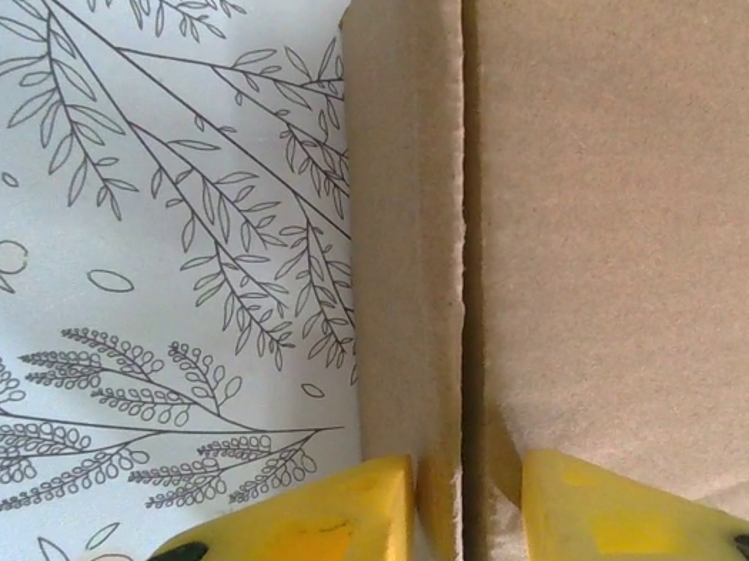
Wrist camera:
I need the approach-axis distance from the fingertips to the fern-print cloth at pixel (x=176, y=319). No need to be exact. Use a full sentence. Looking down the gripper's axis, the fingertips are behind the fern-print cloth at pixel (x=176, y=319) by 1 inch.
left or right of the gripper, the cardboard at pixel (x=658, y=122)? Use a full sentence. Horizontally, the cardboard at pixel (x=658, y=122) is offset from the gripper to the right.
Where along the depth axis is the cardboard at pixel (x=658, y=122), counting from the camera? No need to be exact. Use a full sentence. In camera coordinates, the cardboard at pixel (x=658, y=122) has a depth of 4 inches.
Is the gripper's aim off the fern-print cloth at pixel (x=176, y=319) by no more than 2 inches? Nope.
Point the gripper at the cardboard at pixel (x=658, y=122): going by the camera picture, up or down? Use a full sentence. In image space, the end effector points at the cardboard at pixel (x=658, y=122) after moving up.
